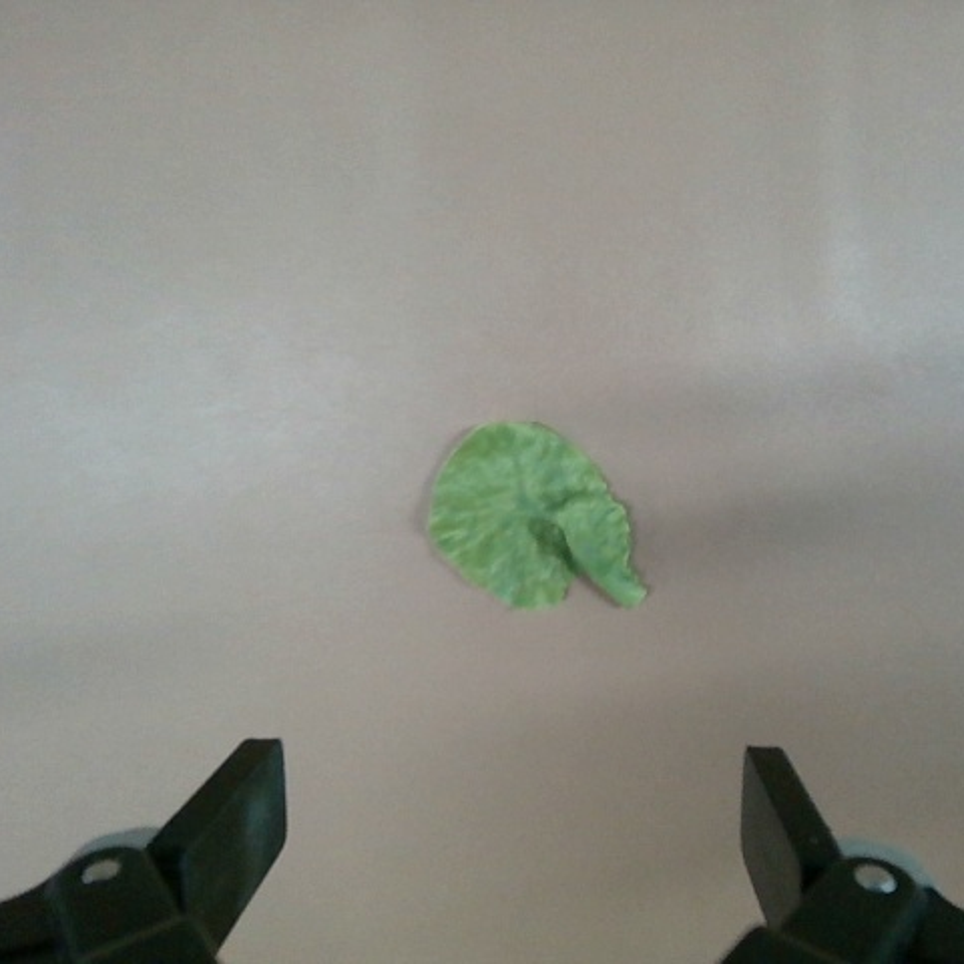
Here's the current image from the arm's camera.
| the leaf distance to camera | 47.0 centimeters |
